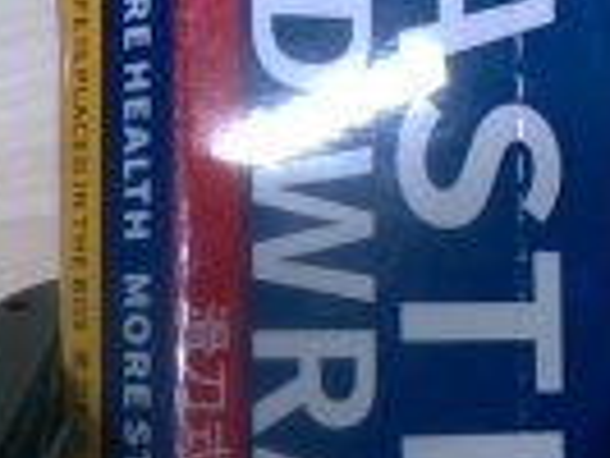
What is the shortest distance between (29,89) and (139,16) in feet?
0.502

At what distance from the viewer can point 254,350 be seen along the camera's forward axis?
0.253ft

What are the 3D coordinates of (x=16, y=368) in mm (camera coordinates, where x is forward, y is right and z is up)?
(80, -24, -12)

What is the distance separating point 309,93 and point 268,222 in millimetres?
11

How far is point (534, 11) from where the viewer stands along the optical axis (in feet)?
0.283

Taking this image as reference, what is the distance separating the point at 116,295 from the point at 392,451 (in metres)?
0.025

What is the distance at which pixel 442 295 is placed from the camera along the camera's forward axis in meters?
0.081

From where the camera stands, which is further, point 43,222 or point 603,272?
point 43,222

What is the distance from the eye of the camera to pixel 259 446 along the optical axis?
0.250ft

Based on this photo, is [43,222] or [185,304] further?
[43,222]

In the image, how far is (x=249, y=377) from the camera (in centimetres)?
7.7

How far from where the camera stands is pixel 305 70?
0.081 m

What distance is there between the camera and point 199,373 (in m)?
0.076

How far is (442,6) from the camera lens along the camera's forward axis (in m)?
0.085

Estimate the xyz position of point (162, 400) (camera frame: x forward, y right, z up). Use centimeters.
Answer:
(7.6, -1.1, -1.3)

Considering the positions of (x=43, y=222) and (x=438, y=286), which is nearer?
(x=438, y=286)

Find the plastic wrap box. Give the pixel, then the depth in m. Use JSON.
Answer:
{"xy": [369, 263], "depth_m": 0.080}

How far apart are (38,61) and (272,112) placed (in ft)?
0.522
